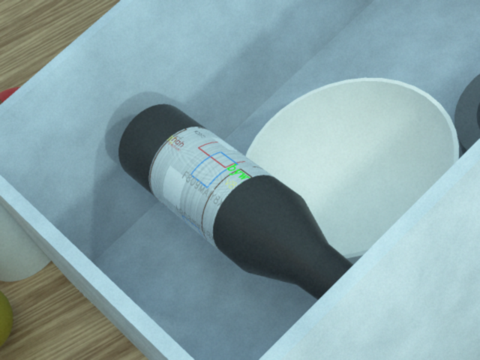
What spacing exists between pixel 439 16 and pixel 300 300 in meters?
0.274

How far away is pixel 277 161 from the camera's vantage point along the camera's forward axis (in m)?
0.782

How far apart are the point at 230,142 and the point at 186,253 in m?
0.107

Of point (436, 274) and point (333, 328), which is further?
point (436, 274)

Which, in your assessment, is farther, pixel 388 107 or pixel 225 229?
pixel 388 107

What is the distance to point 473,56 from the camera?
820mm

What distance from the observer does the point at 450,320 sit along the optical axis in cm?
61.6

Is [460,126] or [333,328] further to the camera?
[460,126]

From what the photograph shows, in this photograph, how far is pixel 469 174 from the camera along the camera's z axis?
21.77 inches

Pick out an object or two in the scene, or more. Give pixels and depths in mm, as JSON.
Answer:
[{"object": "bottle", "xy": [229, 199], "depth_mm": 662}]

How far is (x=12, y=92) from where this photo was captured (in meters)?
0.881

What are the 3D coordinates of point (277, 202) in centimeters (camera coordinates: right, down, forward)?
(2.3, 1.4, 65.2)

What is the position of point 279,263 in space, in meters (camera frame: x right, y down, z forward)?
(0.024, 0.051, 0.640)

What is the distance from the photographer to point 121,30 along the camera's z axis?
0.738 m

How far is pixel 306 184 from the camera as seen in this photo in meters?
0.787

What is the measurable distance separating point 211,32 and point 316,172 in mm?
131

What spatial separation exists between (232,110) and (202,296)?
16.2 cm

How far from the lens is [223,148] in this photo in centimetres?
70.1
